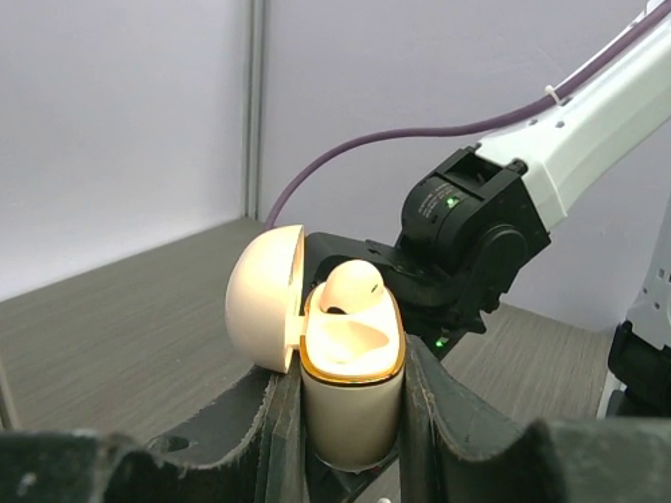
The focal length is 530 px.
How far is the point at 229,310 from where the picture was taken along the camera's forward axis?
0.102m

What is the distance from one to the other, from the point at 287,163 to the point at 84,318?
1.601 ft

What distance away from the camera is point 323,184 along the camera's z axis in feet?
3.263

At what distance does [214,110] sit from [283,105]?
0.125 meters

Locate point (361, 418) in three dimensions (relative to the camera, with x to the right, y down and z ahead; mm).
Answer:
(5, 33, 104)

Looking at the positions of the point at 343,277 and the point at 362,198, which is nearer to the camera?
the point at 343,277

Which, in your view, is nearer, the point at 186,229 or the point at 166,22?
the point at 166,22

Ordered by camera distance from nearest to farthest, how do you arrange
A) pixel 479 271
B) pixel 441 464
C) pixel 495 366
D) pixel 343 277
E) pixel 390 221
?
pixel 441 464, pixel 343 277, pixel 479 271, pixel 495 366, pixel 390 221

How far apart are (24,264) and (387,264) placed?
63.0 cm

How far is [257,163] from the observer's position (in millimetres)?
1063

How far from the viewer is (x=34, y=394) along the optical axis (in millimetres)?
533

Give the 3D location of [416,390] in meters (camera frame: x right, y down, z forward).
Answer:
(0.015, 0.026, 0.097)

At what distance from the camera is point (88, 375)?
0.567 metres

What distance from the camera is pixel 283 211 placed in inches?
42.06

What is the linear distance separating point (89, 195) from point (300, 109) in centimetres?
39.1

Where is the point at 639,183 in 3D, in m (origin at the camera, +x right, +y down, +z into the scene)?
(0.420, -0.094, 0.708)

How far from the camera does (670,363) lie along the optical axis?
0.430m

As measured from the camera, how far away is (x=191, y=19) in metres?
0.866

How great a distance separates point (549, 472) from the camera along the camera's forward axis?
0.034 meters

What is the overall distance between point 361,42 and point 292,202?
324 millimetres

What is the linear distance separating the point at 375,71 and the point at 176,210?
41.7 centimetres

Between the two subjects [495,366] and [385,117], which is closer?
[495,366]

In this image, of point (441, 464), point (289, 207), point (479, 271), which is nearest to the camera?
point (441, 464)
